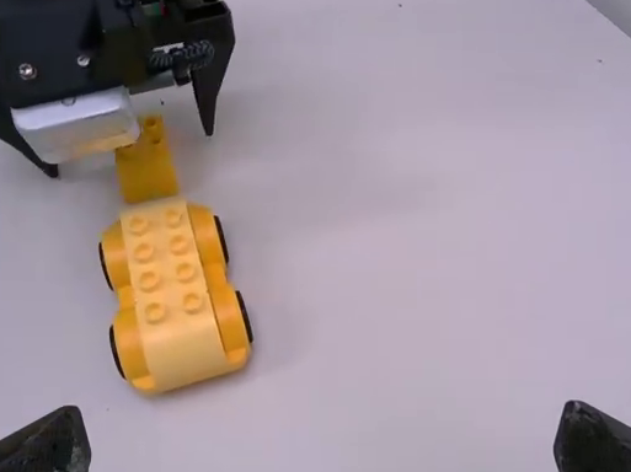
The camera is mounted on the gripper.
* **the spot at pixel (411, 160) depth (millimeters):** 319
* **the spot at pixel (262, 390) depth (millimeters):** 226
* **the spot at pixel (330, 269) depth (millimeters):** 266
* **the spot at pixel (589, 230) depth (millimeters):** 295
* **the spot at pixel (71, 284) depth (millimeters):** 251
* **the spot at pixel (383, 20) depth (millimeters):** 411
